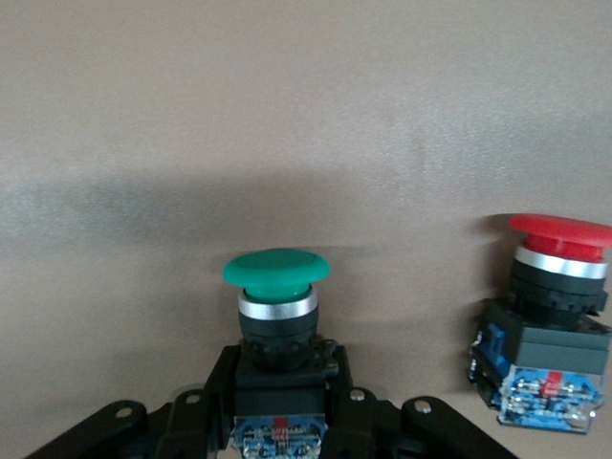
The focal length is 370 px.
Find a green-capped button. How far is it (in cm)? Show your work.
Position in the image: (274, 276)
Edges: (228, 282), (329, 269)
Size in pixels = sqrt((329 - 228)**2 + (282 - 269)**2) = 102 px
Real size ~ 3.6 cm
Depth = focal length * real size / size in pixels = 370 * 3.6 / 102 = 13.1 cm
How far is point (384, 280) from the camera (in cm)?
15.6
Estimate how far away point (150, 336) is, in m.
0.16
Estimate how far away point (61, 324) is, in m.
0.16
